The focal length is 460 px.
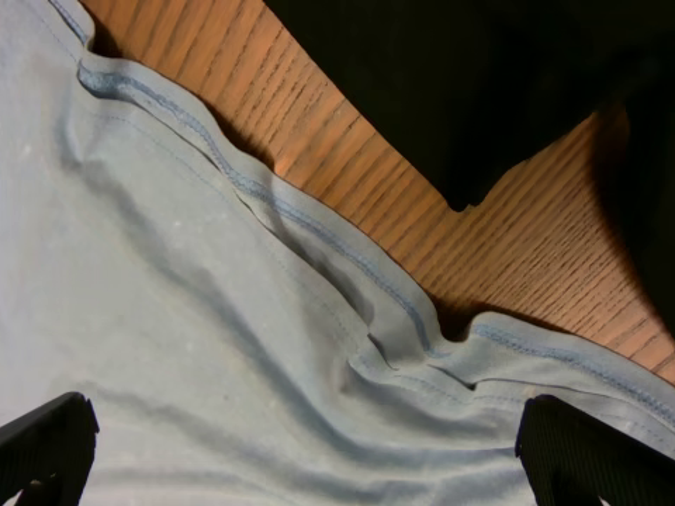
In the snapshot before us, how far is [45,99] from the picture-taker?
0.681ft

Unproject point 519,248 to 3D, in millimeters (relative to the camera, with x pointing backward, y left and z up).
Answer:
(-202, -78, 2)

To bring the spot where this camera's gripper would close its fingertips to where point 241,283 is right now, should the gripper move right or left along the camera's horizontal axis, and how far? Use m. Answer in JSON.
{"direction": "left", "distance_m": 0.042}

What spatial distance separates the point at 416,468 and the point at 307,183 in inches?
6.28

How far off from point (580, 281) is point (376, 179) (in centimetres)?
9.8

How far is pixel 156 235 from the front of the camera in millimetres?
222

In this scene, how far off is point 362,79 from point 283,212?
67 millimetres

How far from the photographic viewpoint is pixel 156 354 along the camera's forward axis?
0.806ft

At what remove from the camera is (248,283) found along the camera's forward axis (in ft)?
0.736

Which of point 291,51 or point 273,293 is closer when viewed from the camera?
point 291,51

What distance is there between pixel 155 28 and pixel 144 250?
0.104m

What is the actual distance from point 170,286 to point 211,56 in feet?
0.371

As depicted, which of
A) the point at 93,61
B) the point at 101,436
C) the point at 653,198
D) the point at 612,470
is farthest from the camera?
the point at 101,436

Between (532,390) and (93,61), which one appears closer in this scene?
(93,61)

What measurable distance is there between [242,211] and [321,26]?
8.7cm

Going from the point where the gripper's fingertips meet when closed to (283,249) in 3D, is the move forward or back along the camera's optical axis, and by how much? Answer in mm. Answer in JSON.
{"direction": "forward", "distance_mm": 121}

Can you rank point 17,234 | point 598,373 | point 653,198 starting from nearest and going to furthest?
point 653,198
point 598,373
point 17,234

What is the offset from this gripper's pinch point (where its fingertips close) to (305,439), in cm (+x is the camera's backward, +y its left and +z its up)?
(-15.2, 1.1, -6.7)

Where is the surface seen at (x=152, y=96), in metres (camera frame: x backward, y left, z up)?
(-0.201, 0.084, 0.071)

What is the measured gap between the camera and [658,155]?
0.542 feet

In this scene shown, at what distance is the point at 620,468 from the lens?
69 millimetres

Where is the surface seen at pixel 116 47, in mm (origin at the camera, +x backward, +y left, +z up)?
(-198, 100, 93)

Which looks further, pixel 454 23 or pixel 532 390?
pixel 532 390

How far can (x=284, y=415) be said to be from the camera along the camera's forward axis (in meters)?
0.245

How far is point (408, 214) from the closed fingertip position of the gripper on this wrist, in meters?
0.127

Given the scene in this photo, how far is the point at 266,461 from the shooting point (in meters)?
0.256

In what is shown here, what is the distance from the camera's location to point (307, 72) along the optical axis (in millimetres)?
191
